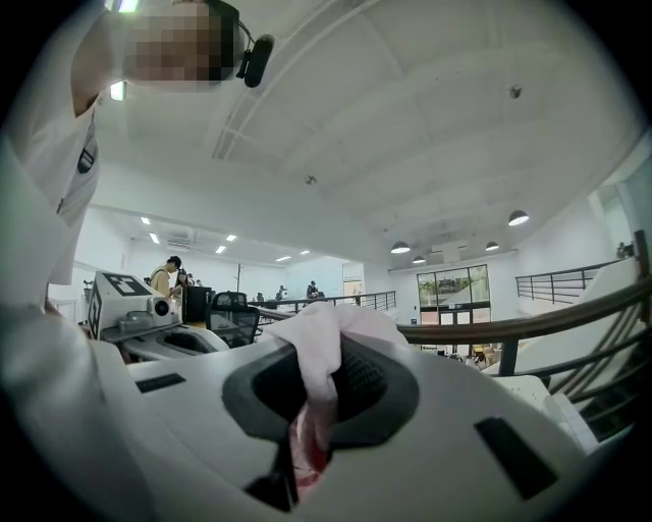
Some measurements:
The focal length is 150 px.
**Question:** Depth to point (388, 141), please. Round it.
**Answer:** 222 cm.

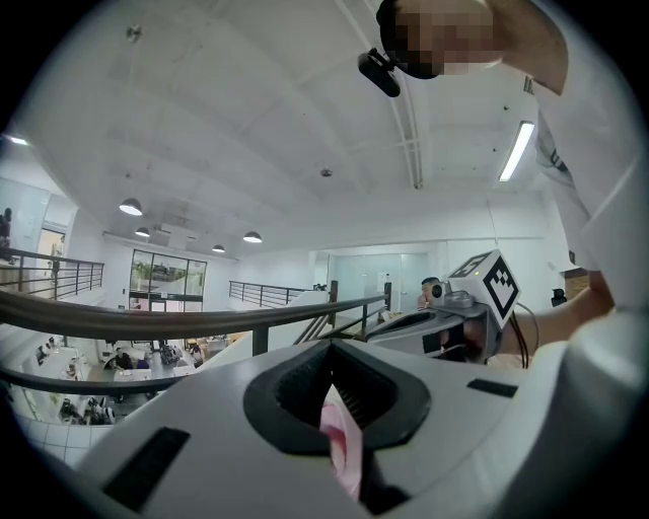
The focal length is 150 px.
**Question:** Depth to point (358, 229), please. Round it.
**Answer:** 351 cm.

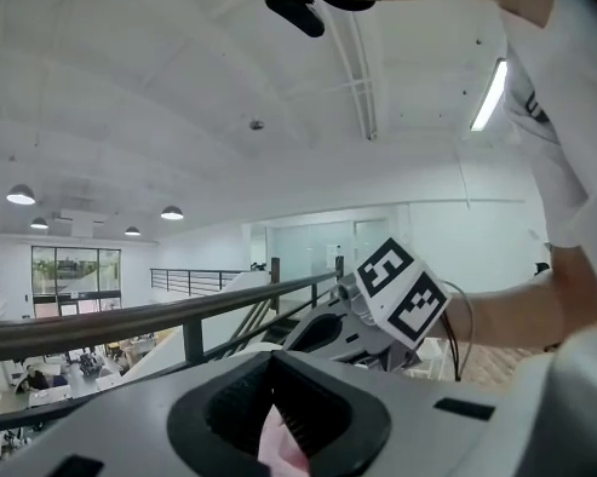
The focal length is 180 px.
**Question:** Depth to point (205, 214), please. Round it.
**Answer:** 440 cm.

